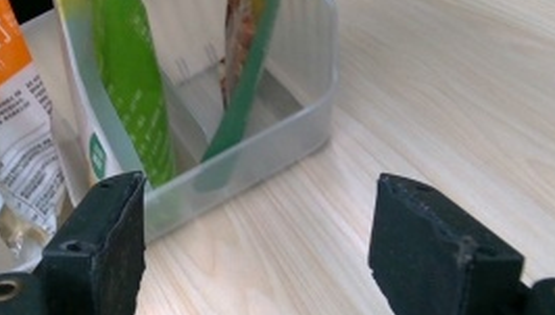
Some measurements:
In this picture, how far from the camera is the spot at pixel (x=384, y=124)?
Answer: about 12.0 inches
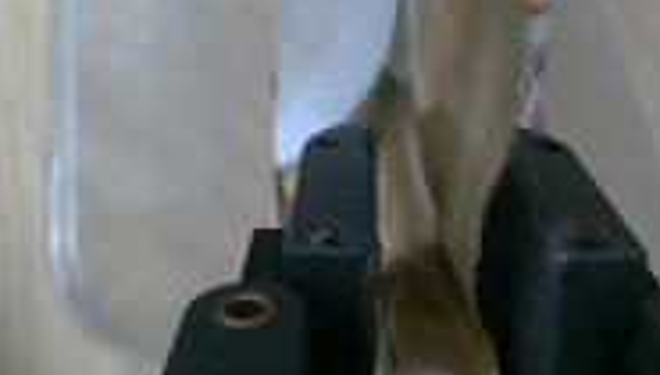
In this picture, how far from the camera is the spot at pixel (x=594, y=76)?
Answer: about 7.0 inches
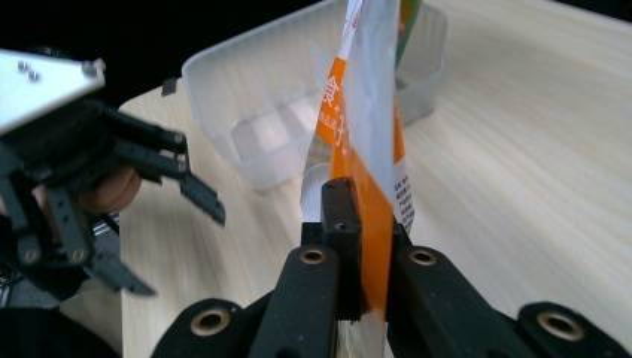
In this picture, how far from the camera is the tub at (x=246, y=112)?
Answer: about 15.6 inches
